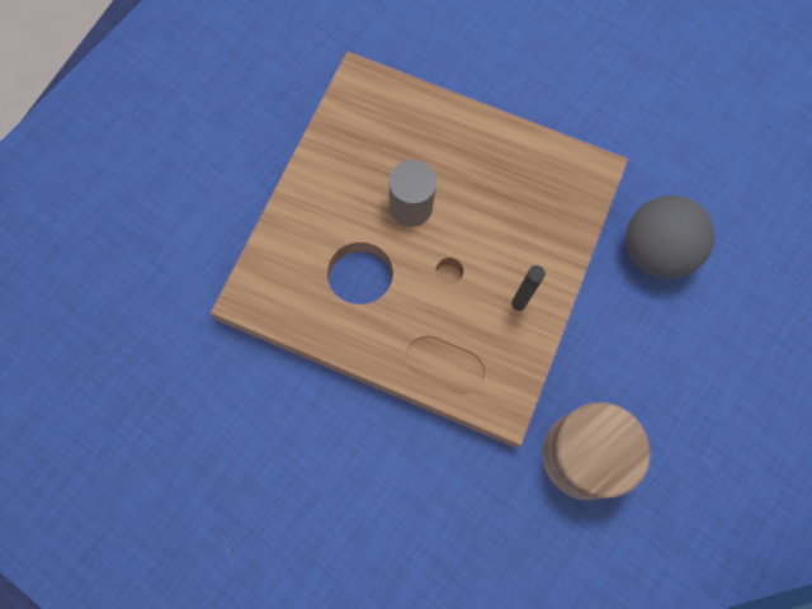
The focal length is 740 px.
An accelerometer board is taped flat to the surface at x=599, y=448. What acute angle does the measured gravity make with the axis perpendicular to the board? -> around 0 degrees
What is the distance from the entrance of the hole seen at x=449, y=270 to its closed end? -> around 10 mm
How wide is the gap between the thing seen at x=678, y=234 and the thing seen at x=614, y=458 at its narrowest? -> around 70 mm
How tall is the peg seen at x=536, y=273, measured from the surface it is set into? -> around 44 mm
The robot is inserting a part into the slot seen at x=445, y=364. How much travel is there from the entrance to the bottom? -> around 3 mm
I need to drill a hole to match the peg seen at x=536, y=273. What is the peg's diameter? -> around 7 mm
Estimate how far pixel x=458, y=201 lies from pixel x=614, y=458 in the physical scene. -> around 141 mm
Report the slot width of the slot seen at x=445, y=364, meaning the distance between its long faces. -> around 21 mm
